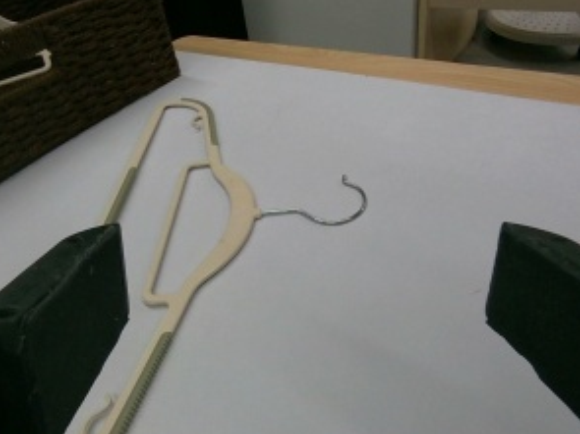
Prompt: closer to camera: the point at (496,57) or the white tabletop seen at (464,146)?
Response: white tabletop seen at (464,146)

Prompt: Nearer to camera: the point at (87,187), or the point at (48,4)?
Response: point at (87,187)

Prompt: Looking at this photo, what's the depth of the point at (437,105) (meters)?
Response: 0.395

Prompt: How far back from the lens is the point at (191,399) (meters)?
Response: 0.219

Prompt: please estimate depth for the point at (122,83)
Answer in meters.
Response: 0.478

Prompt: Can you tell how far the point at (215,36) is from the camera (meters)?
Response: 1.542

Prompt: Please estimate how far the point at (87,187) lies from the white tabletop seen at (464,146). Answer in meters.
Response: 0.326

